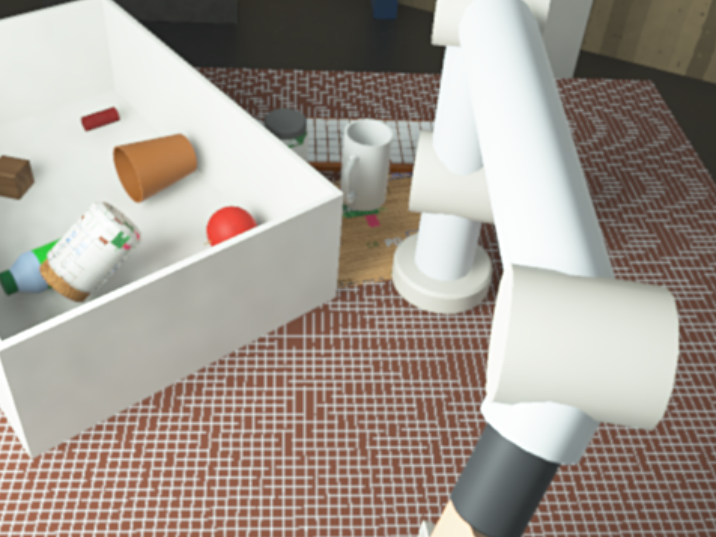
**Work out whether the cylinder at (100, 119) or pixel (411, 291) is the more distant one.**
the cylinder at (100, 119)

**Please tell me the depth of the cup at (154, 164) as seen from the camera.**
approx. 1128 mm

**How far does the block at (11, 178) lie from the point of view of this shot?**
approx. 1131 mm

**Camera distance of pixel (224, 330)?**
approx. 958 mm

